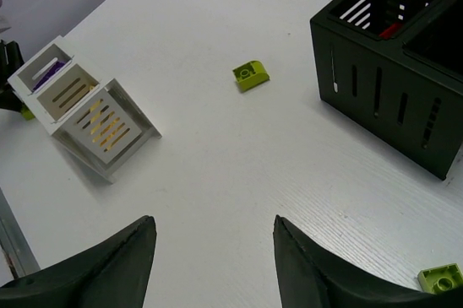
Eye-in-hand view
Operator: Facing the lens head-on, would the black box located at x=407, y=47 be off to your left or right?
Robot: left
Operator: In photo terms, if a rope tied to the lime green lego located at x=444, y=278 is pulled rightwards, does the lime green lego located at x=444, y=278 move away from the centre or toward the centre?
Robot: away from the centre
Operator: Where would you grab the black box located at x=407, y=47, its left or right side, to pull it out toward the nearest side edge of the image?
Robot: right
